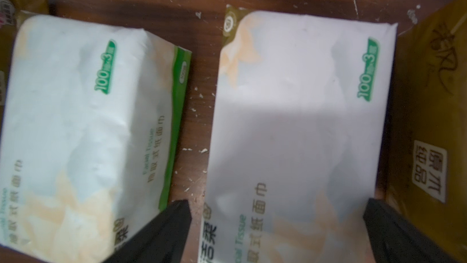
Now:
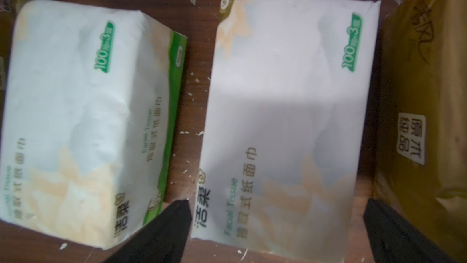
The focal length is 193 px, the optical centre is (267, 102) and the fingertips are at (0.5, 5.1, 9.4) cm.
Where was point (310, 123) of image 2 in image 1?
[323, 157]
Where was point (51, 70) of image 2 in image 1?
[50, 91]
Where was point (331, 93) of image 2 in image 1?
[346, 124]
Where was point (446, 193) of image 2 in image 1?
out of view
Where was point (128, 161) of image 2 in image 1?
[128, 185]
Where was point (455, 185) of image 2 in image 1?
out of view
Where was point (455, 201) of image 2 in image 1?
out of view
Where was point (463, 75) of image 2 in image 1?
out of view
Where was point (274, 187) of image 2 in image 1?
[286, 225]
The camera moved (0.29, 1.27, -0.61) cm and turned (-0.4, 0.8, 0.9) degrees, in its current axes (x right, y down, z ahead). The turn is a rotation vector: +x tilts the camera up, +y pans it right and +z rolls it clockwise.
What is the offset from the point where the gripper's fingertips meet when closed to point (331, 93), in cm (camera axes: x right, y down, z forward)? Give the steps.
Match in image 1: (346, 124)
Lens distortion: small
Without the rotation = (346, 124) rotated by (0.4, -0.8, -0.9) degrees = (343, 121)
Parallax in y = 121 - 93 = 28 px
Pixels from centre = 121 - 102 = 19 px
Depth = (focal length · move down - pixels from centre · move ahead) / parallax = (193 · 1.27 - 19 · (-0.61)) / 28 = (245.11 - (-11.59)) / 28 = 256.7 / 28 = 9.2 cm
Right of the camera = (x - centre x) · depth / focal length = (331 - 267) · 9.2 / 193 = 3.1 cm
Down from the camera = (y - centre y) · depth / focal length = (93 - 102) · 9.2 / 193 = -0.4 cm
Offset = (right, down, depth) - fingertips = (3.1, -0.4, 9.2) - (0.5, 5.1, 9.4) = (2.6, -5.5, -0.2) cm
Would closing now pinch that exact spot? no
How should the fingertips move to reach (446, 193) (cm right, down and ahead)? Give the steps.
Match in image 1: out of view, so can't triangulate
Estimated depth ≈ 8.4 cm
Right of the camera ≈ 7.8 cm
Down from the camera ≈ 3.8 cm
Offset = (right, down, depth) - fingertips = (7.8, 3.8, 8.4) - (0.5, 5.1, 9.4) = (7.3, -1.3, -1.0) cm
Would closing now pinch that exact spot? no
